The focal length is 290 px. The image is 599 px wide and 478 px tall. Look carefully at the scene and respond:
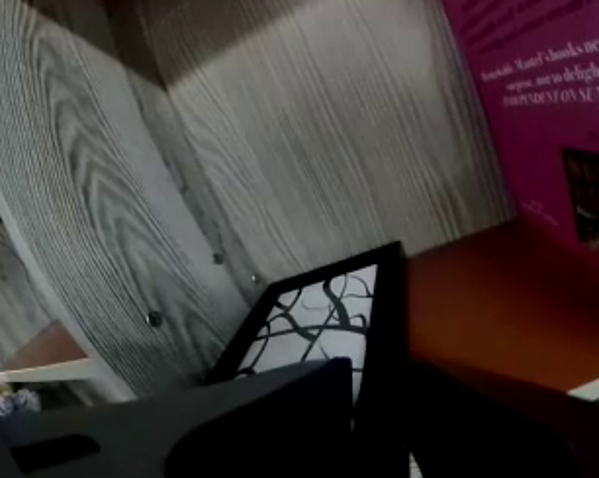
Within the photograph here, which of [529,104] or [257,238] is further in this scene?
[257,238]

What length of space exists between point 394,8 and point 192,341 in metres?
0.220

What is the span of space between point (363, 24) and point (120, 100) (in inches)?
5.91

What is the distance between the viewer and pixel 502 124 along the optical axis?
12.8 cm

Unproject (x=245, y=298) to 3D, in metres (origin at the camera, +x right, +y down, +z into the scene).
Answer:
(-0.039, 0.042, 0.213)

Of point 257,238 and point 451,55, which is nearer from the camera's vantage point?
point 451,55

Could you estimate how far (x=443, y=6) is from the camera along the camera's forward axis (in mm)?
125

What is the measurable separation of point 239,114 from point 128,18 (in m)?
0.113

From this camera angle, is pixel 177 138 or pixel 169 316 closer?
pixel 169 316

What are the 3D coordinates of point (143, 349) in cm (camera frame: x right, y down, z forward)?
(-7.6, 5.2, 13.6)

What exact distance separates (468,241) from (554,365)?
0.354 feet

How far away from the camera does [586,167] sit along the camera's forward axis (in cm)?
7.3

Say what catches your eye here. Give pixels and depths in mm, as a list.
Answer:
- shelf [300,95]: 172 mm

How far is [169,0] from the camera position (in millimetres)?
169

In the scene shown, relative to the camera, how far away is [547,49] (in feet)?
0.216

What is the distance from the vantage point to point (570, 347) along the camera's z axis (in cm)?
7.4

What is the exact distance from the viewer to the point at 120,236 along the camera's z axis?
0.145 m

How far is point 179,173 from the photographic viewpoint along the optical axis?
193 mm
